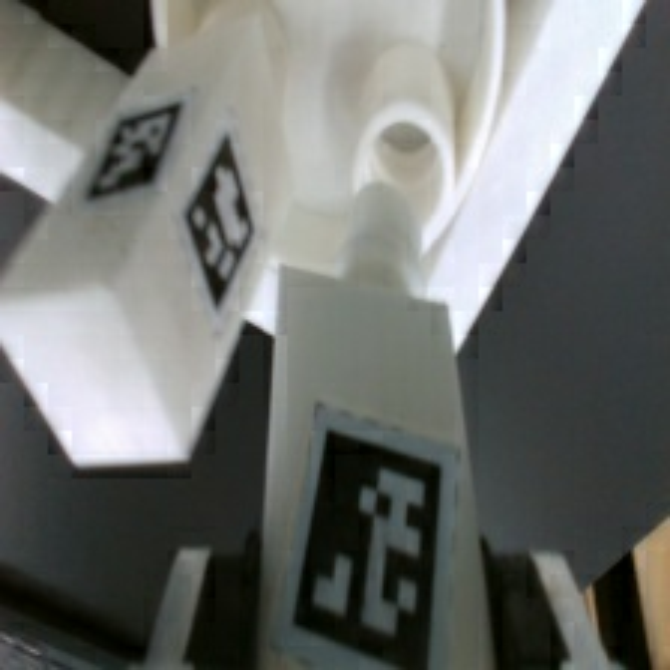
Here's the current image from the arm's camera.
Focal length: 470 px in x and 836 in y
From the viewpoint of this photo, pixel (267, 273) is 0.181 metres away.
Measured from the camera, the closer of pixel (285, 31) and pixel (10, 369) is pixel (285, 31).
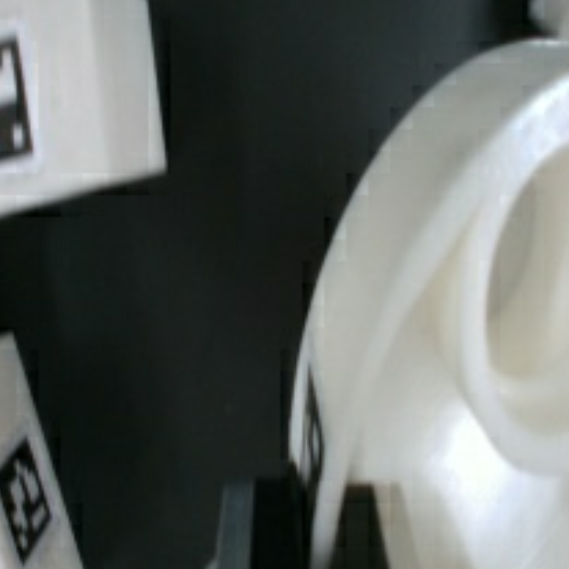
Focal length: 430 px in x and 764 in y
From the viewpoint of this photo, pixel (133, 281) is 0.164 metres away.
